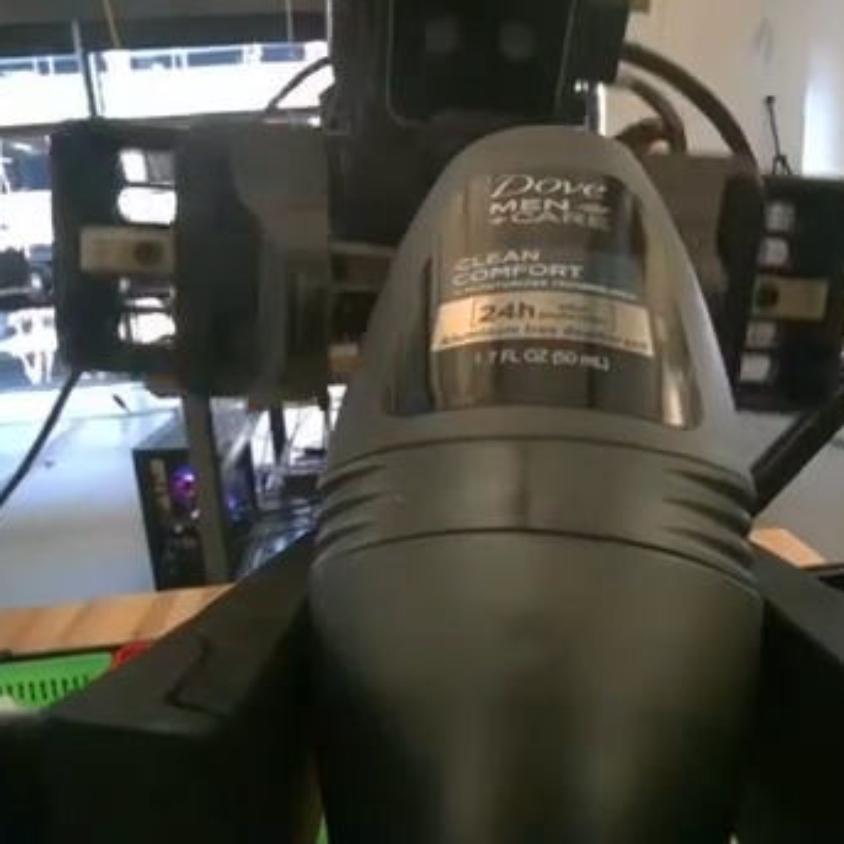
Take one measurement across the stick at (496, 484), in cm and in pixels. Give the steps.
True size ≈ 4.6 cm
Endpoints: (321, 484), (751, 484)
Size in the image = 751 - 321 = 430 px
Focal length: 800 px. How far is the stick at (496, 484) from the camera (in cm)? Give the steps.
Distance = focal length * true size / size in the image = 800 * 4.6 / 430 = 8.6 cm
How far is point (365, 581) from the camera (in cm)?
7.7
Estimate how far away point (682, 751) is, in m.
0.072
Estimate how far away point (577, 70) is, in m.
0.192
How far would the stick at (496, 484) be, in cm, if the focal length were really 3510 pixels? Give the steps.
Distance = focal length * true size / size in the image = 3510 * 4.6 / 430 = 37.5 cm
